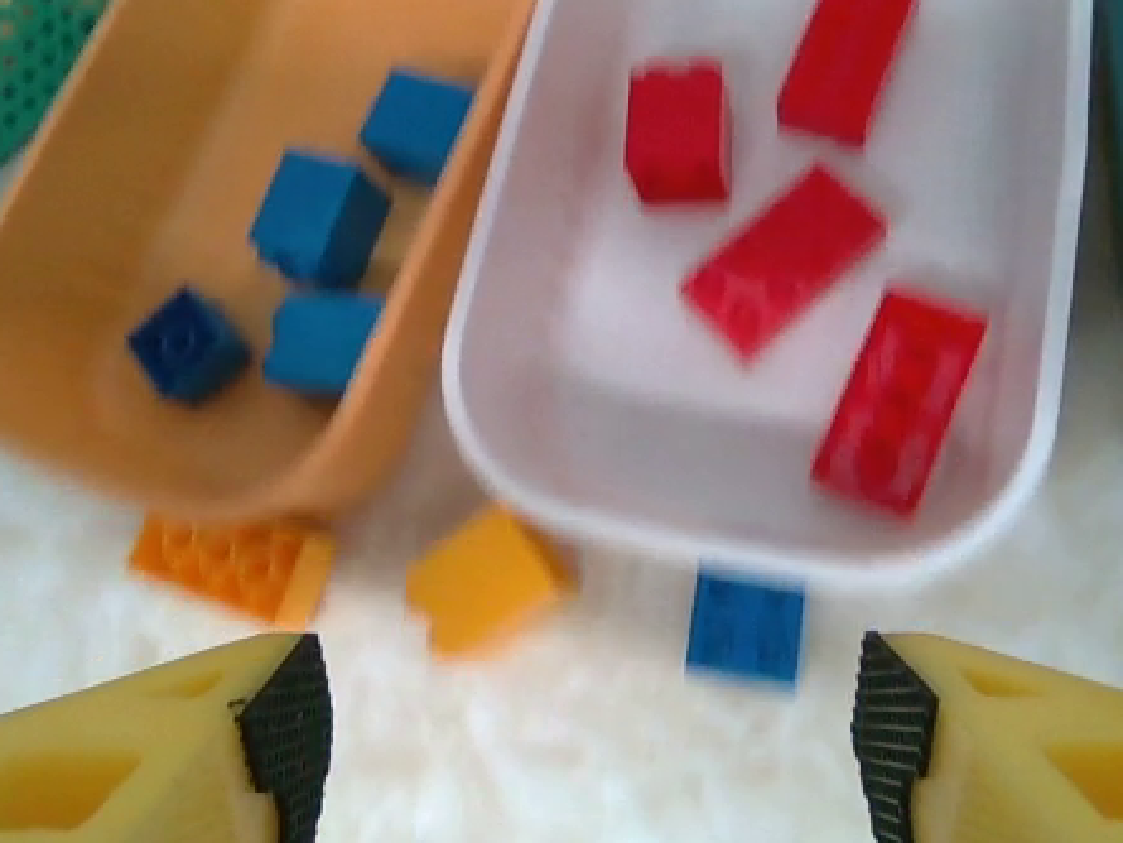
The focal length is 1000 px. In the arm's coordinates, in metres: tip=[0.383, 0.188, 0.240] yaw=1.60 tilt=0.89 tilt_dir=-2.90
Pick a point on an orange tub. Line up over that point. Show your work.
Orange tub: at (54, 278)
Where the gripper would land: (778, 720)
Error right in the picture: about -0.247 m
Error up in the picture: about 0.151 m
Picture right, in the arm's axes = (cos(yaw), sin(yaw)) = (cos(1.60), sin(1.60)) = (-0.029, 1.000)
Picture up, in the arm's axes = (-sin(yaw), cos(yaw)) = (-1.000, -0.029)
Move = error right * picture right + error up * picture up = -0.247 * (-0.029, 1.000) + 0.151 * (-1.000, -0.029) = (-0.144, -0.251) m
Goal = tip + move = (0.383, 0.188) + (-0.144, -0.251) = (0.239, -0.063) m
Distance to move = sqrt((-0.144)^2 + (-0.251)^2) = 0.289 m
Lined up before moving (within 0.02 m)? 0.289 >= 0.02, so no
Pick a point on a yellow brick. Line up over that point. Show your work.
Yellow brick: at (485, 576)
Where the gripper would land: (778, 720)
Error right in the picture: about -0.080 m
Error up in the picture: about 0.040 m
Picture right, in the arm's axes = (cos(yaw), sin(yaw)) = (cos(1.60), sin(1.60)) = (-0.029, 1.000)
Picture up, in the arm's axes = (-sin(yaw), cos(yaw)) = (-1.000, -0.029)
Move = error right * picture right + error up * picture up = -0.080 * (-0.029, 1.000) + 0.040 * (-1.000, -0.029) = (-0.038, -0.081) m
Goal = tip + move = (0.383, 0.188) + (-0.038, -0.081) = (0.345, 0.107) m
Distance to move = sqrt((-0.038)^2 + (-0.081)^2) = 0.089 m
Lined up before moving (within 0.02 m)? 0.089 >= 0.02, so no
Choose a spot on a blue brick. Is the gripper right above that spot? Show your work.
Blue brick: at (745, 624)
Where the gripper would land: (778, 720)
Error right in the picture: about -0.006 m
Error up in the picture: about 0.025 m
Picture right, in the arm's axes = (cos(yaw), sin(yaw)) = (cos(1.60), sin(1.60)) = (-0.029, 1.000)
Picture up, in the arm's axes = (-sin(yaw), cos(yaw)) = (-1.000, -0.029)
Move = error right * picture right + error up * picture up = -0.006 * (-0.029, 1.000) + 0.025 * (-1.000, -0.029) = (-0.025, -0.007) m
Goal = tip + move = (0.383, 0.188) + (-0.025, -0.007) = (0.358, 0.181) m
Distance to move = sqrt((-0.025)^2 + (-0.007)^2) = 0.026 m
Lined up (within 0.02 m)? 0.026 >= 0.02, so no
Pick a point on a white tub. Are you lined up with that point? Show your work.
White tub: at (1035, 235)
Where the gripper would land: (778, 720)
Error right in the picture: about 0.085 m
Error up in the picture: about 0.122 m
Picture right, in the arm's axes = (cos(yaw), sin(yaw)) = (cos(1.60), sin(1.60)) = (-0.029, 1.000)
Picture up, in the arm's axes = (-sin(yaw), cos(yaw)) = (-1.000, -0.029)
Move = error right * picture right + error up * picture up = 0.085 * (-0.029, 1.000) + 0.122 * (-1.000, -0.029) = (-0.124, 0.081) m
Goal = tip + move = (0.383, 0.188) + (-0.124, 0.081) = (0.259, 0.269) m
Distance to move = sqrt((-0.124)^2 + 0.081^2) = 0.148 m
Lined up (within 0.02 m)? 0.148 >= 0.02, so no
